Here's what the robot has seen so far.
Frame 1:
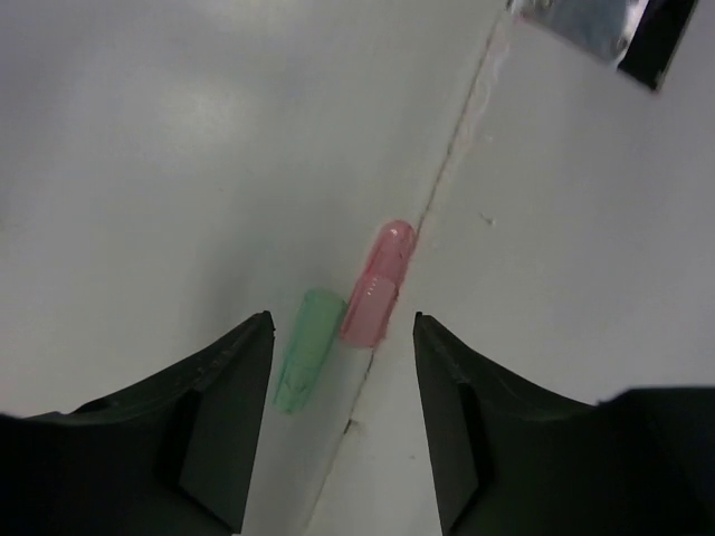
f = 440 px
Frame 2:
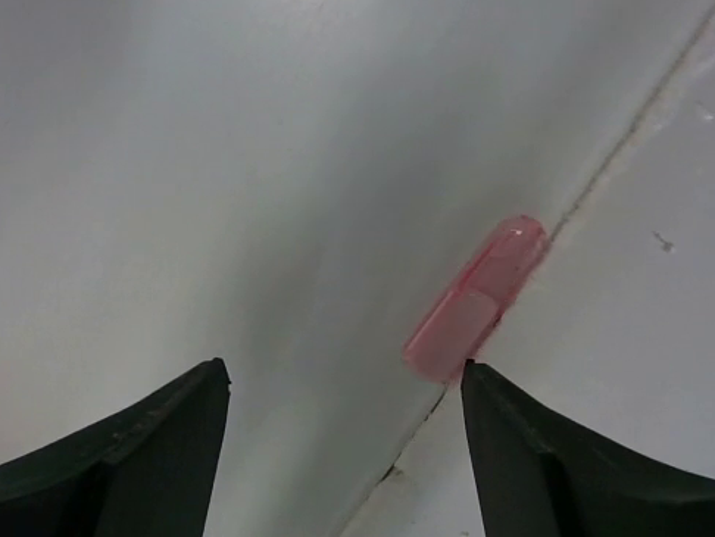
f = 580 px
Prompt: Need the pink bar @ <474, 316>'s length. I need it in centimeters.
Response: 8.4 centimeters

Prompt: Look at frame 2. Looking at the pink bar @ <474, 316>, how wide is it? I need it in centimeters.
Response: 2.7 centimeters

